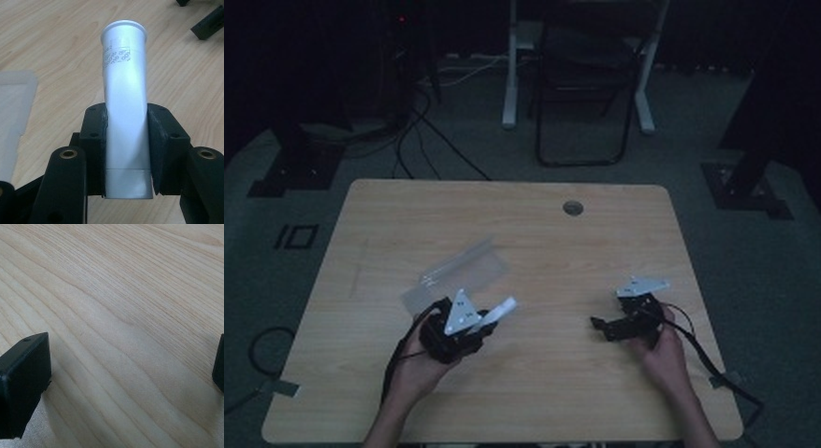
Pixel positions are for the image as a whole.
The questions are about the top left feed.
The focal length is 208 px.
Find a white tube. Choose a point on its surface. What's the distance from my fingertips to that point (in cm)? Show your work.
Where the fingertips would meet: pixel (125, 126), depth ≈ 11.2 cm
White tube: pixel (125, 106), depth ≈ 9.5 cm
Ahead = object depth − fingertip depth = 9.5 − 11.2 = -1.7 cm
Right of the fingertips ≈ -0.1 cm
Down from the fingertips ≈ -1.0 cm
Straight-line distance = √(ahead² + right² + down²) = √((-1.7)² + (-0.1)² + (-1.0)²) = 2.0 cm
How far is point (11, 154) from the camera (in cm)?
19.7
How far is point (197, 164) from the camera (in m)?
0.067
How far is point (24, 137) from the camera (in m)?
0.207
